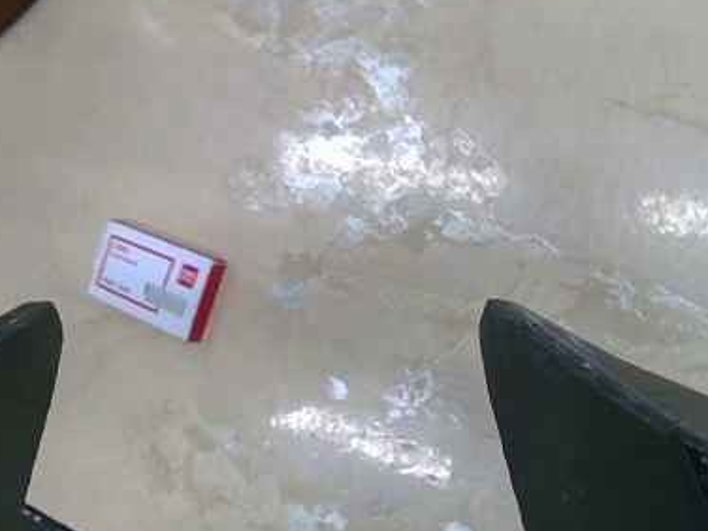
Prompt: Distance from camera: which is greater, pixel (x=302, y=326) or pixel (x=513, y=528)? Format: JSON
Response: {"result": "pixel (x=302, y=326)"}

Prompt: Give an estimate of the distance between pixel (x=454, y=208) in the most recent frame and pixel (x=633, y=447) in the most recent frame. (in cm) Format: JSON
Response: {"result_cm": 20.9}

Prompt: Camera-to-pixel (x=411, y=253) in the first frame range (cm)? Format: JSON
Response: {"result_cm": 30.0}

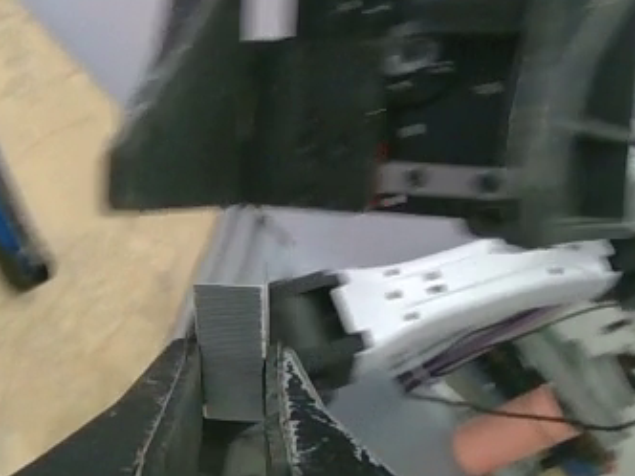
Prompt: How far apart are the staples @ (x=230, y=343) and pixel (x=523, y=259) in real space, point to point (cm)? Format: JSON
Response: {"result_cm": 43.1}

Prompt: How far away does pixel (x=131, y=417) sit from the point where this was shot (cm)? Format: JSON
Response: {"result_cm": 10.0}

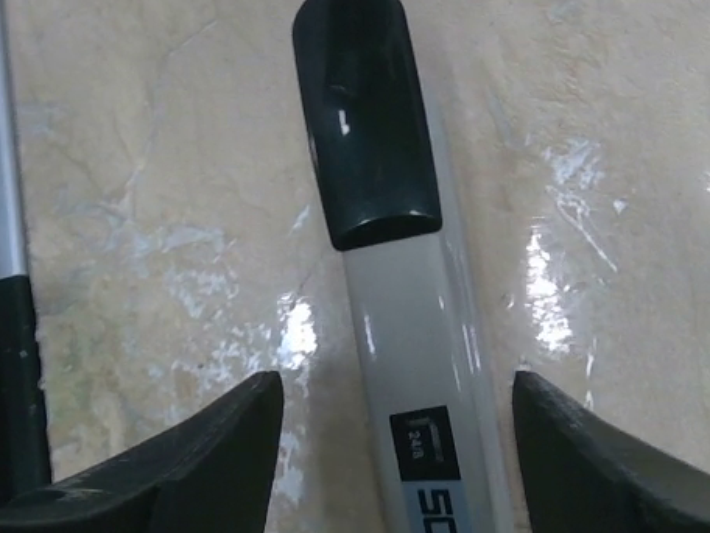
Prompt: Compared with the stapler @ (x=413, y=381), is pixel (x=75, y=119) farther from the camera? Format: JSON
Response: {"result": true}

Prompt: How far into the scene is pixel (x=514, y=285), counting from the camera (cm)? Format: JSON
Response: {"result_cm": 17.7}

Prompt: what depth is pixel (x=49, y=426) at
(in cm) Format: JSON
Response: {"result_cm": 19.1}

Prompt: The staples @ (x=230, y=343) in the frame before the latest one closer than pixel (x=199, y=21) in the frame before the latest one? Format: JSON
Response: {"result": true}

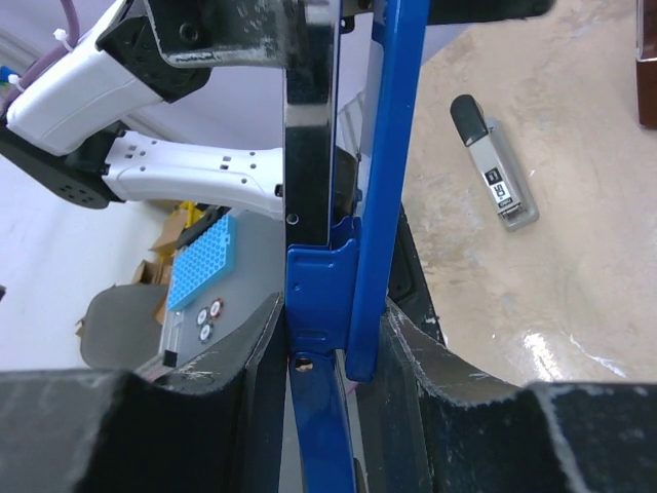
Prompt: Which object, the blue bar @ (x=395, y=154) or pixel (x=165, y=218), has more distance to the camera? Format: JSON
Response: {"result": "pixel (x=165, y=218)"}

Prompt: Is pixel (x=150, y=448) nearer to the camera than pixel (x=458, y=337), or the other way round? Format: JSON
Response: {"result": "pixel (x=150, y=448)"}

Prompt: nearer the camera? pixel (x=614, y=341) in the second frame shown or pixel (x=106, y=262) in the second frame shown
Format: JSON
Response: {"result": "pixel (x=106, y=262) in the second frame shown"}

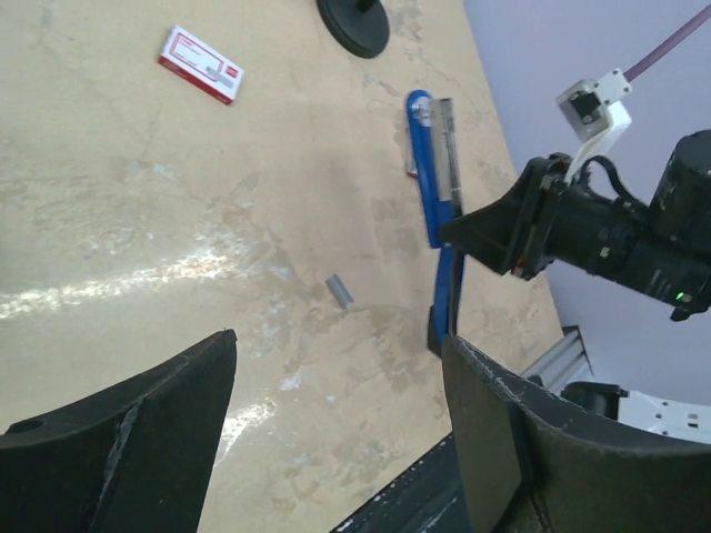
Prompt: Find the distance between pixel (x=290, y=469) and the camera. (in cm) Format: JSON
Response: {"result_cm": 37.7}

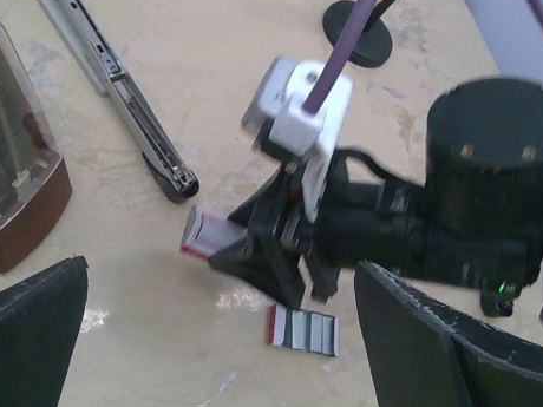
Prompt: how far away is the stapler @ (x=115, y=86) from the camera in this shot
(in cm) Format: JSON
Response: {"result_cm": 43.4}

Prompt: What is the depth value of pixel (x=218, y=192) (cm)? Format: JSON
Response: {"result_cm": 46.9}

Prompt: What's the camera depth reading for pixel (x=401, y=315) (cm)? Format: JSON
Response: {"result_cm": 10.9}

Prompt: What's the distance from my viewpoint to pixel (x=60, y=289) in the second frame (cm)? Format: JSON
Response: {"result_cm": 53.2}

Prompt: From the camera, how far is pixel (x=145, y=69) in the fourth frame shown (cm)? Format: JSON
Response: {"result_cm": 26.8}

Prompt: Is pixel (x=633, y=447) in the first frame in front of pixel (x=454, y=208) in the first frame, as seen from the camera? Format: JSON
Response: {"result": true}

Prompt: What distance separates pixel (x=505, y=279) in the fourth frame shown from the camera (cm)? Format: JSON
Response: {"result_cm": 37.1}

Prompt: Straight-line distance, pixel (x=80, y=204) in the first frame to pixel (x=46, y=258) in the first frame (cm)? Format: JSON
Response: {"result_cm": 3.6}

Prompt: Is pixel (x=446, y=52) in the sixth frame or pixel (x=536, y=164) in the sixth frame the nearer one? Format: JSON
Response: {"result": "pixel (x=536, y=164) in the sixth frame"}

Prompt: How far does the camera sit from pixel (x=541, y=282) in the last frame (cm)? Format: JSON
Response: {"result_cm": 64.7}

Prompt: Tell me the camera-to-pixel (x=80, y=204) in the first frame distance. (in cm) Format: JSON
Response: {"result_cm": 38.0}

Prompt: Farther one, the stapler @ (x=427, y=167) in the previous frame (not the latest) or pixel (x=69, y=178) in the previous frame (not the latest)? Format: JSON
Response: {"result": "stapler @ (x=427, y=167) in the previous frame (not the latest)"}

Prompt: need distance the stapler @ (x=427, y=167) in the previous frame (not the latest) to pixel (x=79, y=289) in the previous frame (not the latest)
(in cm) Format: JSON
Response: {"result_cm": 29.8}

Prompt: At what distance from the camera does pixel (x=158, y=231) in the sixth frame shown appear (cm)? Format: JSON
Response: {"result_cm": 42.2}

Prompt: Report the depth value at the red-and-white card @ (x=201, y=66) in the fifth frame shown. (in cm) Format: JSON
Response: {"result_cm": 38.5}

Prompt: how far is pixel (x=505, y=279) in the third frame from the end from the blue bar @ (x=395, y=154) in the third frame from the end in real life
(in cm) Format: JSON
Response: {"result_cm": 31.1}

